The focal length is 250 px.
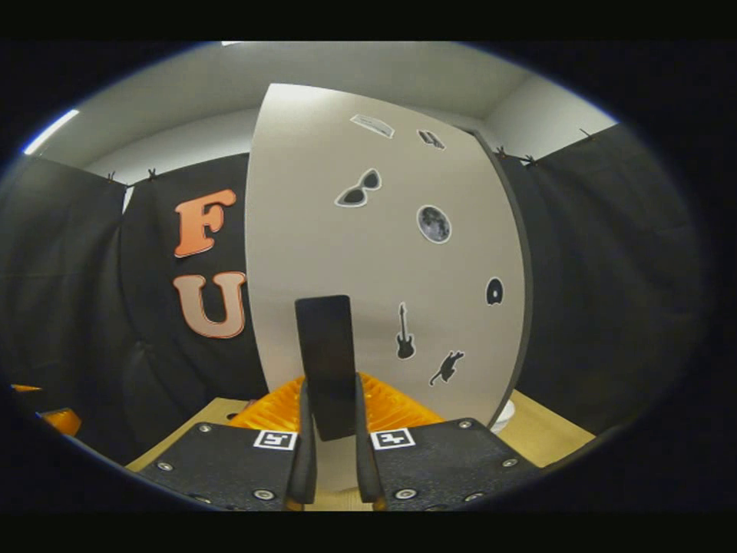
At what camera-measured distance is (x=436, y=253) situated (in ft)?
0.55

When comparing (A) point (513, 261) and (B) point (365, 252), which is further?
(A) point (513, 261)

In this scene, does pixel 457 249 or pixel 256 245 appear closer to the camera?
pixel 256 245

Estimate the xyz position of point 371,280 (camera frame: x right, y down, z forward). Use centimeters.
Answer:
(0.2, 0.3, 14.7)

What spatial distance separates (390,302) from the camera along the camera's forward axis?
15.1 centimetres

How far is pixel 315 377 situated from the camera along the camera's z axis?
12.0cm

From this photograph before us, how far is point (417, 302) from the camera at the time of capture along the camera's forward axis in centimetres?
16.0

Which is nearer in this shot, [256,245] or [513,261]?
[256,245]

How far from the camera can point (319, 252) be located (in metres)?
0.13

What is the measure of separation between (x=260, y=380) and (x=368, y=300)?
1.925 ft

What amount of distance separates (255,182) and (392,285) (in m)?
0.11

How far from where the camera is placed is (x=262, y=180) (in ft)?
0.40

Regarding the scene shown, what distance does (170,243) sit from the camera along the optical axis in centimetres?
46.0

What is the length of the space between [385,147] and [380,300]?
12.7cm

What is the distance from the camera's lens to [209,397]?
48.2 centimetres

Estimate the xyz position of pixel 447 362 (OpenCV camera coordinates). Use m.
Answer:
(0.064, 0.074, 0.172)
